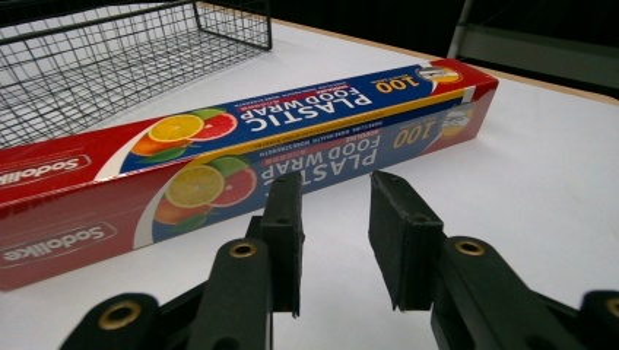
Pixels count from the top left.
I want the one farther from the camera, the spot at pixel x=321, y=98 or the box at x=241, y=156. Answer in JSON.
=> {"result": "spot at pixel x=321, y=98"}
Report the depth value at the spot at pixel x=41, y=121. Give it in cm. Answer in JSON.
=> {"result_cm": 28.9}
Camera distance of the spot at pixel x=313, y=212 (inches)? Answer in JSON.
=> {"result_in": 8.3}
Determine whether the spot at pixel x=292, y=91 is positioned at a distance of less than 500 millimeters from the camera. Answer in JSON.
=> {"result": true}
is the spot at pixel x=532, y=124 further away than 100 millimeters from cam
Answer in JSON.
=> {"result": true}
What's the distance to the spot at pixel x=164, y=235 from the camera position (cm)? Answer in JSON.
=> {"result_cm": 18.7}
